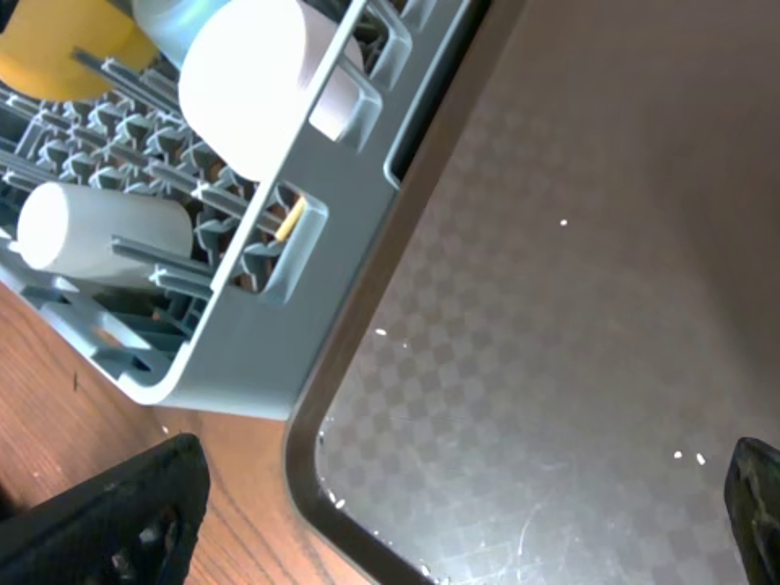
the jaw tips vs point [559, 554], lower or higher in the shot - higher
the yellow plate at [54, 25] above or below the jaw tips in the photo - above
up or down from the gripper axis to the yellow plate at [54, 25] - up
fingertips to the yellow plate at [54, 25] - 44.8 cm
